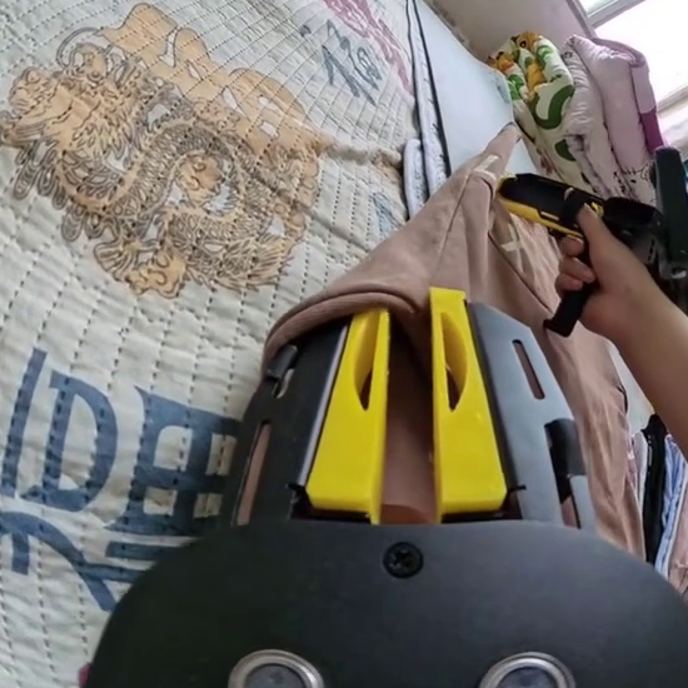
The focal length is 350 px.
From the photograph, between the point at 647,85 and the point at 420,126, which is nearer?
the point at 420,126

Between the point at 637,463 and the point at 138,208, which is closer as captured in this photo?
the point at 138,208

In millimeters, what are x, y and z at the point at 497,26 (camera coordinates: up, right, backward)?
(1851, 832, -1364)

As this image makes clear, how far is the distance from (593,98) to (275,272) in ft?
5.50

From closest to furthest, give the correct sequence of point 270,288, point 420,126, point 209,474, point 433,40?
1. point 209,474
2. point 270,288
3. point 420,126
4. point 433,40

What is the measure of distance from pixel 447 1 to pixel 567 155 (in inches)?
47.16

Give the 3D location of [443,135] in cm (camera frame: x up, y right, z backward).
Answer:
(32.2, 14.7, -46.6)

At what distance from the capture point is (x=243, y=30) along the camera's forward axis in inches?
10.74

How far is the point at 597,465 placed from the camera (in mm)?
436

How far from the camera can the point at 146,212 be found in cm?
18.2

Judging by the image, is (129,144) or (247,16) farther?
(247,16)

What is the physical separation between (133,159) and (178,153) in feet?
0.11

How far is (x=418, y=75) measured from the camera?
0.54 metres

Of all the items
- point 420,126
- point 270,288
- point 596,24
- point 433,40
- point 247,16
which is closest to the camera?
point 270,288

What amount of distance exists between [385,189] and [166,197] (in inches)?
9.58

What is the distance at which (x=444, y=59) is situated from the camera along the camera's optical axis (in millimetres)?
705

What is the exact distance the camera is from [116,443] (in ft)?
0.46

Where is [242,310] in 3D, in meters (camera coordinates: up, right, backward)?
(0.019, -0.062, -0.210)

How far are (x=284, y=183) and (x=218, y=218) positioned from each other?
0.234 ft

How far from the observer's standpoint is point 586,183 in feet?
4.42

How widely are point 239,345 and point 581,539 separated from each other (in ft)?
0.61

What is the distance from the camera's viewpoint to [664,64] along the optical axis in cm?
131.3

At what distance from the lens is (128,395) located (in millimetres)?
149
